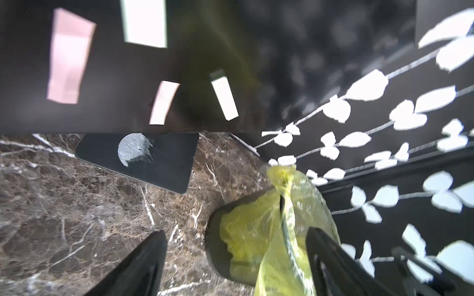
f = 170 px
Input: How far the fingers are from the pale pink sticky note located at (73, 30)?
Output: Something like 18.5 centimeters.
